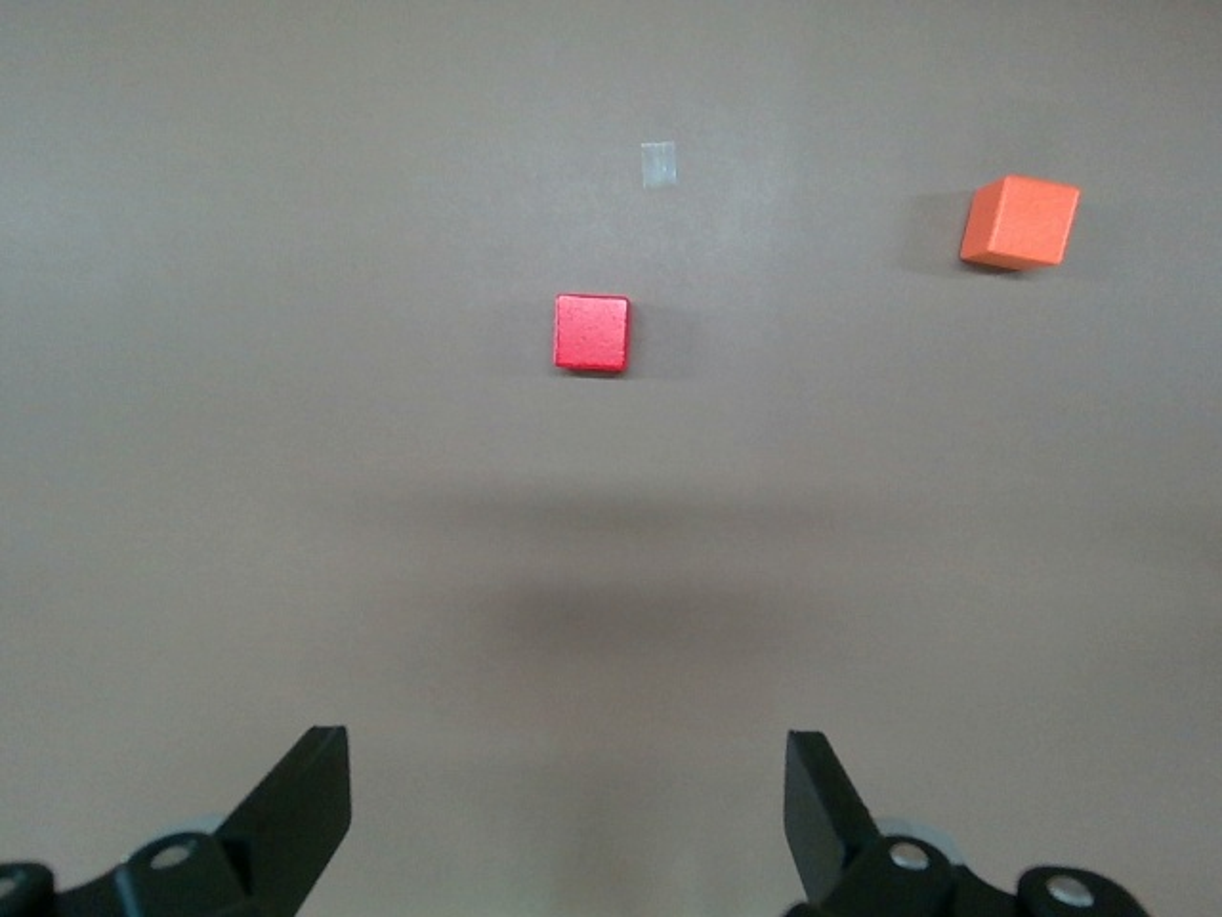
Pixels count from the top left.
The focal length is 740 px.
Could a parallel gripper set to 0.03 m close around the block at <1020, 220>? No
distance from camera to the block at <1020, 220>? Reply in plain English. In camera coordinates, the block at <1020, 220> has a depth of 470 mm.
